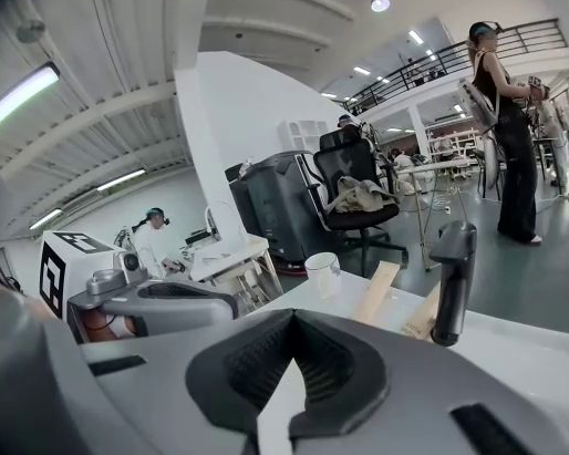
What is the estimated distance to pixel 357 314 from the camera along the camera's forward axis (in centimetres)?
28.9

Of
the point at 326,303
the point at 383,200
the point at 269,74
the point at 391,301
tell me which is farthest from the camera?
the point at 269,74

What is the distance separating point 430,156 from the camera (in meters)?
3.758

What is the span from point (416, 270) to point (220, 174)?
1809 mm

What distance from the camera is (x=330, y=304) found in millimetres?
349

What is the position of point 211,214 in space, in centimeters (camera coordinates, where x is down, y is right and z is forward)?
(-12.4, -67.7, 150.8)

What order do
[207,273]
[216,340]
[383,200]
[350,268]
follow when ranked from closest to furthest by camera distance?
[216,340] → [207,273] → [383,200] → [350,268]

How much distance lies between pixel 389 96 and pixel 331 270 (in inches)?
283.29

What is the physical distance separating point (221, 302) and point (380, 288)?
317mm

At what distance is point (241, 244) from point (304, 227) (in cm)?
54.8

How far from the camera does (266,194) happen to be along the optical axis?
1419 millimetres

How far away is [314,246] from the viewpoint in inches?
57.32

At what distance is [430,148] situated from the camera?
3.770m

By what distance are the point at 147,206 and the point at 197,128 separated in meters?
3.413

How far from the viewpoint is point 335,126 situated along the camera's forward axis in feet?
10.741

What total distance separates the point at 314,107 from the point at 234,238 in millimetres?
3171

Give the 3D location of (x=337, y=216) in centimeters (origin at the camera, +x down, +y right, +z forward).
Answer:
(-8.7, 40.7, 125.4)

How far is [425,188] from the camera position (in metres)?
2.761

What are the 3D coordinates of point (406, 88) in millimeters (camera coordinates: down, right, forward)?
(-4445, 3750, 3555)

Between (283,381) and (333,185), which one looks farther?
(333,185)

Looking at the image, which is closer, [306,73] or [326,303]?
[326,303]

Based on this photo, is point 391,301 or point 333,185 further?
point 333,185

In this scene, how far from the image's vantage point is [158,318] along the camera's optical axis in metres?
0.104
